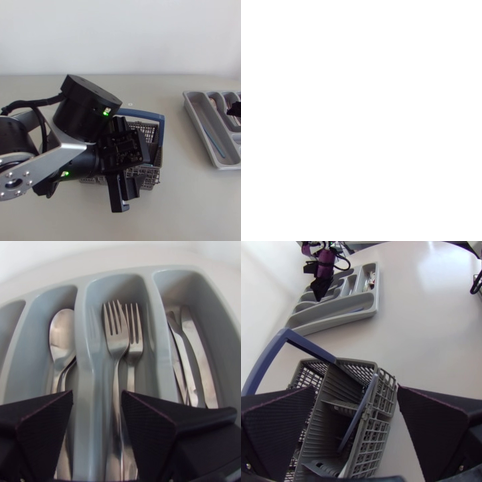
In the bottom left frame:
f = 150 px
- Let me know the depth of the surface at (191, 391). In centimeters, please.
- roughly 12 cm
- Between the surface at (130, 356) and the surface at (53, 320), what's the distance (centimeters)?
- roughly 10 cm
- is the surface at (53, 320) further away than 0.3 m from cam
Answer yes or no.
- no
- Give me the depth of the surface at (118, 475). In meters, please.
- roughly 0.10 m
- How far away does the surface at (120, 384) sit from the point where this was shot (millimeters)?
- roughly 136 mm
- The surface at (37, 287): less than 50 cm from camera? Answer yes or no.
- yes
